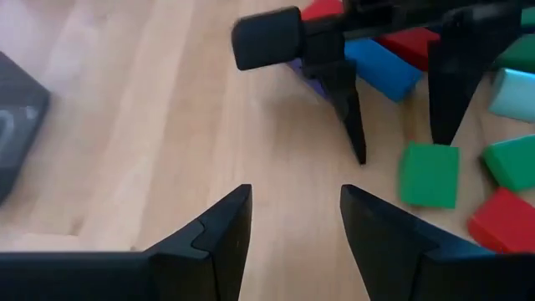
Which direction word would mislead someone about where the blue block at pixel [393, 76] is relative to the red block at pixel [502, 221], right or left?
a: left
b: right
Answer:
b
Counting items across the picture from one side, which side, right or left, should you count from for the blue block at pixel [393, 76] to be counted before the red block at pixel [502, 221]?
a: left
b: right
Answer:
a
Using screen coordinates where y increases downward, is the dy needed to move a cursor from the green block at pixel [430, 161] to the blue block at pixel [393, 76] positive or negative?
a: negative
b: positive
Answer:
a
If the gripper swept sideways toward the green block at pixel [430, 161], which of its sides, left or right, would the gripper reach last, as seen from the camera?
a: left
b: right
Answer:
b
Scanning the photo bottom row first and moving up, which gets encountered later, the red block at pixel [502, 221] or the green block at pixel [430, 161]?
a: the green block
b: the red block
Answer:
a
